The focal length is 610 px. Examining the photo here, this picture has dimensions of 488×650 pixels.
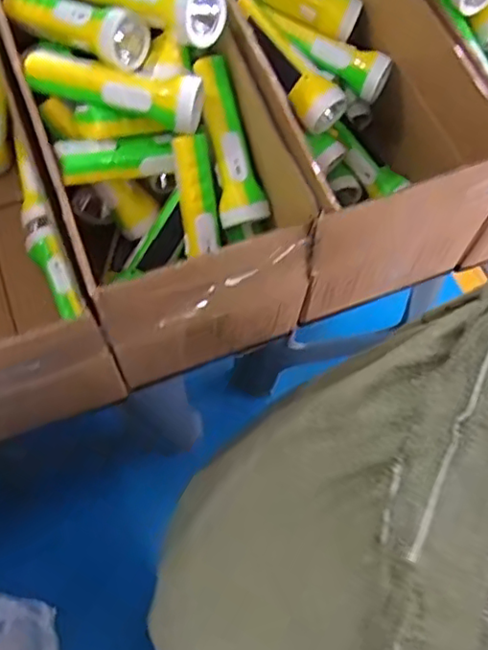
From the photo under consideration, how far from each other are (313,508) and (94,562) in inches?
30.74

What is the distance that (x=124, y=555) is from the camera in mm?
1108

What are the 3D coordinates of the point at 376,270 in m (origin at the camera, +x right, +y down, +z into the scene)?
(0.142, -0.058, 0.654)

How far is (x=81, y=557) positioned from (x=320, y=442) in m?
0.80

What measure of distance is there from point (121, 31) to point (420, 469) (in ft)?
1.60

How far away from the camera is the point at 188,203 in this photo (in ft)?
2.02

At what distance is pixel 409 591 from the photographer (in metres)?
0.34

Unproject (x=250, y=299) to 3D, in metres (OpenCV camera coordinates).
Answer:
(0.007, -0.024, 0.586)

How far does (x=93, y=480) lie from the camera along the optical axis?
105.8 cm

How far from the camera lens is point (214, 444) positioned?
45.80 inches

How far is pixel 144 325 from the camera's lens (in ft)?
1.84

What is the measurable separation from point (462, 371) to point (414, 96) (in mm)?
429

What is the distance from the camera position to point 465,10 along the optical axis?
1.973 ft

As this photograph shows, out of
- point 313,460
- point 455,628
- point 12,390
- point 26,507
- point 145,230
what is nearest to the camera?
point 455,628

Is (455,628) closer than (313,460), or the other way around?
(455,628)

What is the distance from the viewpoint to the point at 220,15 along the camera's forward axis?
563 millimetres

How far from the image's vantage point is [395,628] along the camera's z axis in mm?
351

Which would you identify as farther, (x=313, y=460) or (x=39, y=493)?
(x=39, y=493)

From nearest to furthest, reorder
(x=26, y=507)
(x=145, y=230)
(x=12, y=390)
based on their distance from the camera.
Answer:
(x=12, y=390)
(x=145, y=230)
(x=26, y=507)

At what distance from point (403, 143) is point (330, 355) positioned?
445 millimetres

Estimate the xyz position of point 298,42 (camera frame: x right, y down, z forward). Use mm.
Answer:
(60, -311, 674)

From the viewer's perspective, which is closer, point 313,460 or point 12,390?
point 313,460

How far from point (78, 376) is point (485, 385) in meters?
0.38
